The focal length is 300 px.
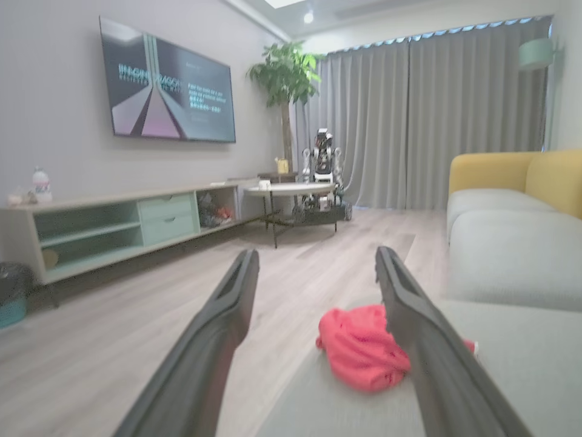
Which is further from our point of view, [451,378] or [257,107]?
[257,107]

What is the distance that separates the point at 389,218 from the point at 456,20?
2484 millimetres

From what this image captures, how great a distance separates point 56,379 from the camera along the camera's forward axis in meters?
1.08

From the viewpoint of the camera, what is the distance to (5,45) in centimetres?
154.0

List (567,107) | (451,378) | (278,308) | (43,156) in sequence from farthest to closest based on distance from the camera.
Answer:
1. (567,107)
2. (43,156)
3. (278,308)
4. (451,378)

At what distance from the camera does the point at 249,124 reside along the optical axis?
11.050 ft

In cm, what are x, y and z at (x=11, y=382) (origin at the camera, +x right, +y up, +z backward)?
(-98.3, -57.6, -106.9)

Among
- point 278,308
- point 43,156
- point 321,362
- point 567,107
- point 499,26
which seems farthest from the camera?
point 499,26

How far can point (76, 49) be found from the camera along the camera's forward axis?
1833mm

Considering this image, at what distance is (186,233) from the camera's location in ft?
7.56

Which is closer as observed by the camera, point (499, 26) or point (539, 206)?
point (539, 206)

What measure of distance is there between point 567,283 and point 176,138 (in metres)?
2.52

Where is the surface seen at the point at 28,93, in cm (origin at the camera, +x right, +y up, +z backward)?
(-144.3, 68.9, -165.4)

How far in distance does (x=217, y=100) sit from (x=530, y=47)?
127.44 inches

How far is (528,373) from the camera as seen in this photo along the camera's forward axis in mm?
349

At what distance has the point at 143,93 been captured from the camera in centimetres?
216.8

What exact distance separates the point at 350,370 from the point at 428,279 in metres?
1.42

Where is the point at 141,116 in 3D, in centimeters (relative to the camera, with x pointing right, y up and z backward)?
(-106.3, 72.4, -216.4)

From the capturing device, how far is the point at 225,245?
8.607 feet

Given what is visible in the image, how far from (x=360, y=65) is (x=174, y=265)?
11.182 ft

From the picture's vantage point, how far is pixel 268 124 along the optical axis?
12.139ft

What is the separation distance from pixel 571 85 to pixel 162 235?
11.821 ft

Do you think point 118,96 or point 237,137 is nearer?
point 118,96
